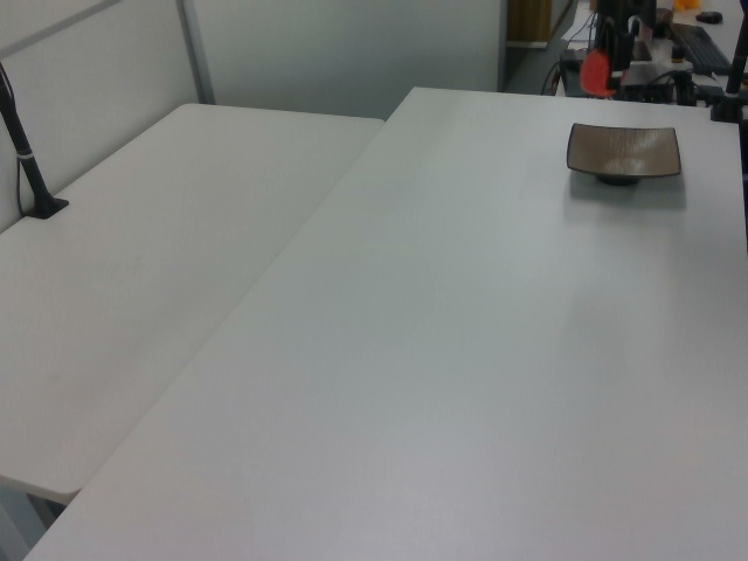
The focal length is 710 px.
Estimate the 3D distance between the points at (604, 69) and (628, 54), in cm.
11.9
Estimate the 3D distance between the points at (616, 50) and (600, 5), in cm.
8.2
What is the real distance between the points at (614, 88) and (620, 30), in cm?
9.8
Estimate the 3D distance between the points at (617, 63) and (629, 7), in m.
0.088
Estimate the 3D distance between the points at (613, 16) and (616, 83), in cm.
11.2
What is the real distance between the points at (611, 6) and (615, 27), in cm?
3.5
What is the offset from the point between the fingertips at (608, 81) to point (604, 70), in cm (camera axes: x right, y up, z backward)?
0.1, 2.6, -2.3
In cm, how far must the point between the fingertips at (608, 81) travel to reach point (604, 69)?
3.5
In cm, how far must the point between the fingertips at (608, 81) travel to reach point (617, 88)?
4.0
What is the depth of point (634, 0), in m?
1.156
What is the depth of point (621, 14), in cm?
116.7
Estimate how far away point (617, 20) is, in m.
1.173
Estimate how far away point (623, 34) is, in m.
1.165
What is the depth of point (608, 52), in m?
1.206
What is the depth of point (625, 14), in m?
1.167
